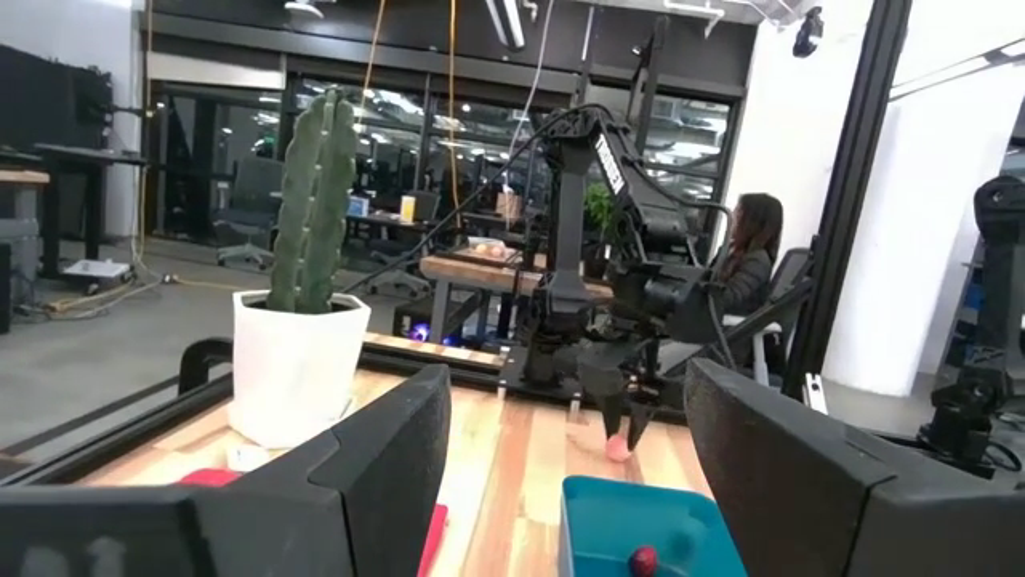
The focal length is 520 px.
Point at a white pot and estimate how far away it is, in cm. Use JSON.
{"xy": [297, 350], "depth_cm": 50.7}
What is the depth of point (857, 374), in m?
3.820
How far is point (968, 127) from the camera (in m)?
3.622
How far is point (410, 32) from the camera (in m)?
4.728
